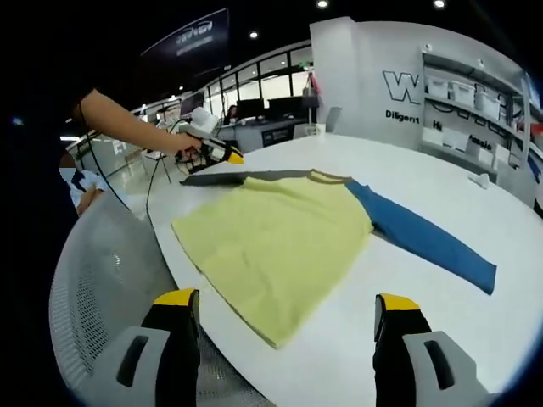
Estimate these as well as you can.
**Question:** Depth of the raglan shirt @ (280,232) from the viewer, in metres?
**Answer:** From the viewpoint of this photo, the raglan shirt @ (280,232) is 0.311m away.

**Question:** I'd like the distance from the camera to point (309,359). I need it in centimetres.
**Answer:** The estimated depth of point (309,359) from the camera is 13.6cm.

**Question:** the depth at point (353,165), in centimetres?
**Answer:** Point (353,165) is at a depth of 57.6cm.

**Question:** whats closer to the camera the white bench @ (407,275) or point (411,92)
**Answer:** Out of the white bench @ (407,275) and point (411,92), closest to the camera is the white bench @ (407,275).

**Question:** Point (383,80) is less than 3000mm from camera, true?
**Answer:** Yes

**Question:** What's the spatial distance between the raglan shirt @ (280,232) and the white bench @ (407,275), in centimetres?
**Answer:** The vector from the raglan shirt @ (280,232) to the white bench @ (407,275) has a length of 22.2cm.

